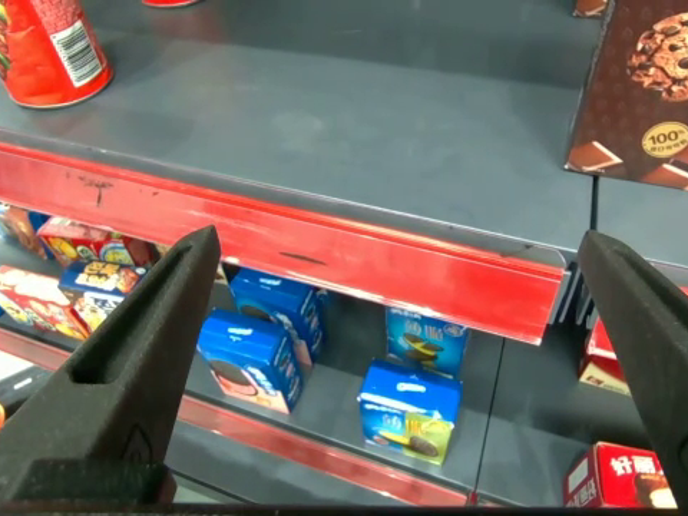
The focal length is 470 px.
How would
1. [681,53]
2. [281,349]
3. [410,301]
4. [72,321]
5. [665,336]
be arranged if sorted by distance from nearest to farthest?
[665,336] < [681,53] < [410,301] < [281,349] < [72,321]

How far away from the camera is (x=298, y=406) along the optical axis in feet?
1.891

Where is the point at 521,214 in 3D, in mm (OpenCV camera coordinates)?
(84, -21, 216)

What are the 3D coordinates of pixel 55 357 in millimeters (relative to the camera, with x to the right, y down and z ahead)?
(-414, 143, 689)

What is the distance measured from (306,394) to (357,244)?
1.320 feet

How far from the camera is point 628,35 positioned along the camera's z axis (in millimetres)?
177

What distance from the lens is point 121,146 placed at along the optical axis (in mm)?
281

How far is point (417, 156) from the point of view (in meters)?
0.254

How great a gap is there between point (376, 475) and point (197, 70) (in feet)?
1.496

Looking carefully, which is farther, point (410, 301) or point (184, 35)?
point (184, 35)

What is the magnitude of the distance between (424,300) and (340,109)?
0.450 ft

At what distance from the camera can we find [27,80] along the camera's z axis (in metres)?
0.307

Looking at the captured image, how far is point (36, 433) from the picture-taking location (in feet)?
0.224

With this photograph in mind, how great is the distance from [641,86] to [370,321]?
484mm

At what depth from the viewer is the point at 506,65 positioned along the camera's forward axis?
12.27 inches

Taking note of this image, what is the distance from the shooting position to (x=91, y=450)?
0.215 ft

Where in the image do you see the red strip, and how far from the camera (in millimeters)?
(338, 247), 233 millimeters

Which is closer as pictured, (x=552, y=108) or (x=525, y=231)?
(x=525, y=231)
